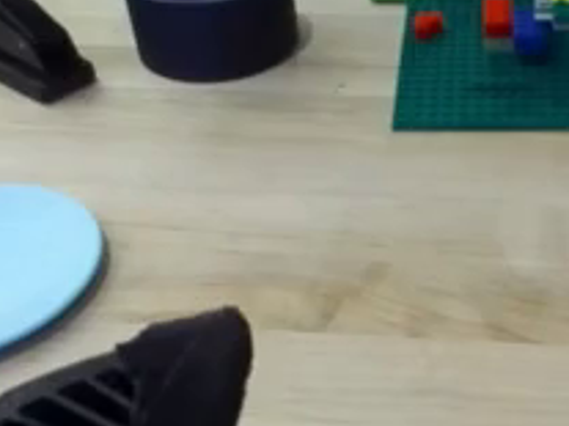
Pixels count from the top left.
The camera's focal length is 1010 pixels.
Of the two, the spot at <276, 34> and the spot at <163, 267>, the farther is the spot at <276, 34>.
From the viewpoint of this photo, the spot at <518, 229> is 446 millimetres away.
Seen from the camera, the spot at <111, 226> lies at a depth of 484 millimetres.
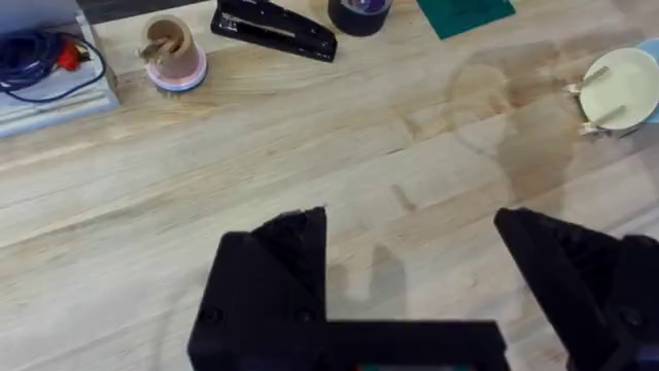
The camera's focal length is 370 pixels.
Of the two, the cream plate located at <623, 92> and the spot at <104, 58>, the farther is the cream plate located at <623, 92>.
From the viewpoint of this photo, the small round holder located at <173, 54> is 452 millimetres away.
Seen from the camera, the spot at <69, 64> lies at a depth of 452 millimetres.
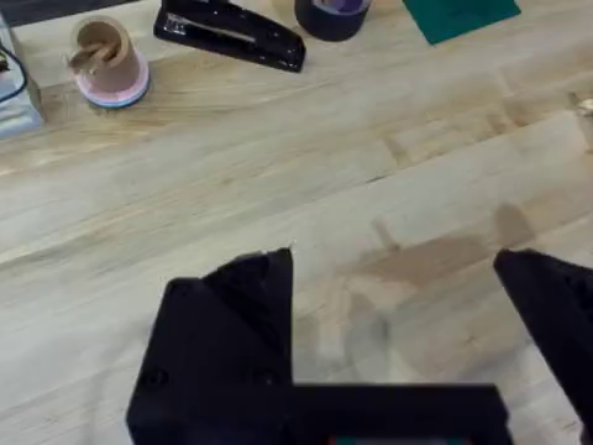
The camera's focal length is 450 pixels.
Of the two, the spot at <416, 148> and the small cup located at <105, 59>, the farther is the spot at <416, 148>.
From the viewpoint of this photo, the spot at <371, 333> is 487 millimetres away.
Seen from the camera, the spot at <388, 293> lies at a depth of 503 millimetres.
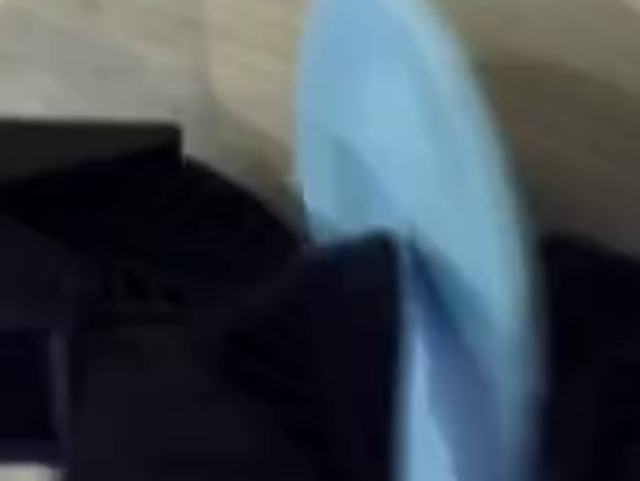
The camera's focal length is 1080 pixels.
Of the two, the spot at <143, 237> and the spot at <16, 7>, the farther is the spot at <16, 7>.
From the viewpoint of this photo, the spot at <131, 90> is 314 millimetres away.
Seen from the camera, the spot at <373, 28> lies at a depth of 194 millimetres.
